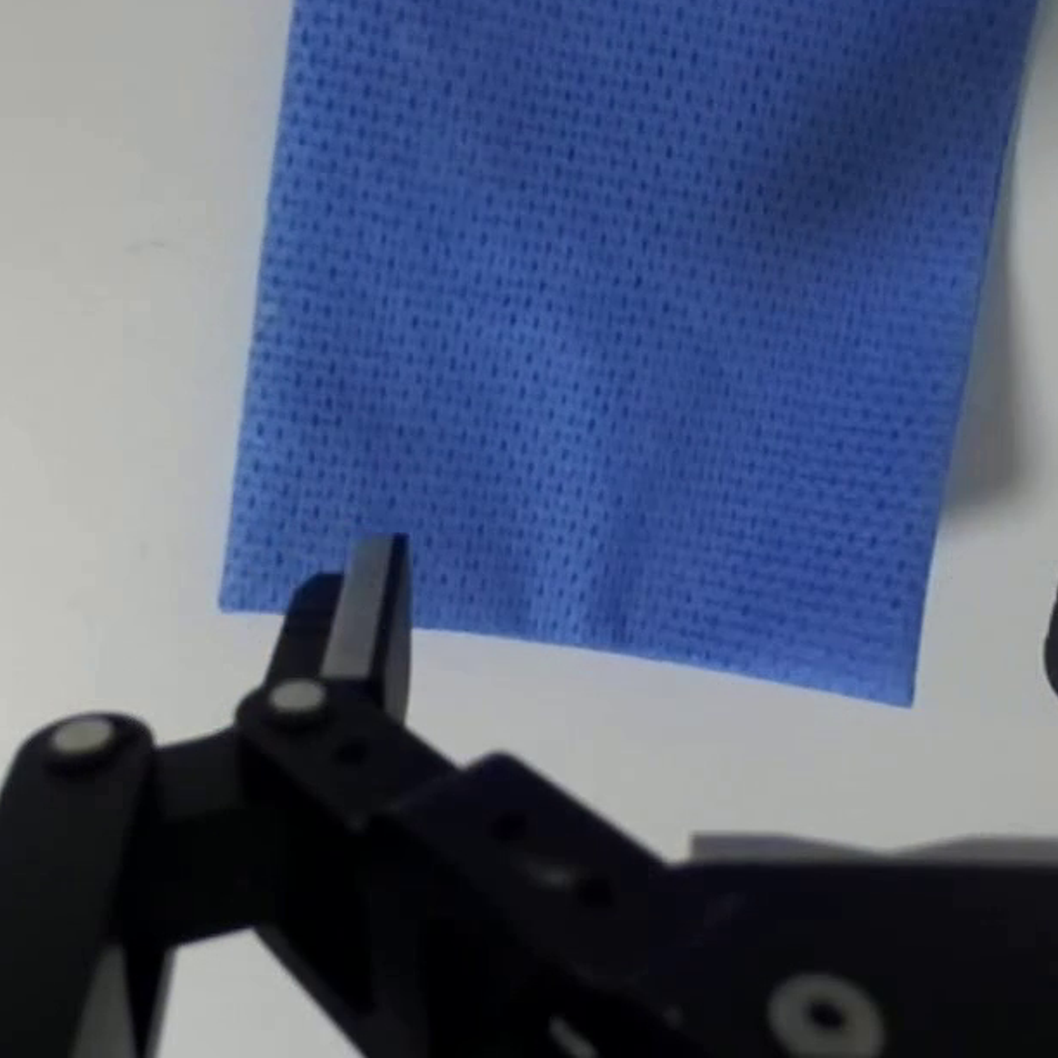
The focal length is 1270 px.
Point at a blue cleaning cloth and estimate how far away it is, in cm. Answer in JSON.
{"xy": [659, 35], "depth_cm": 22.6}
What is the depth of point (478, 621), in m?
0.240
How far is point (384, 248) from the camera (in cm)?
22.3
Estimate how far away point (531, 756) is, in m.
0.260
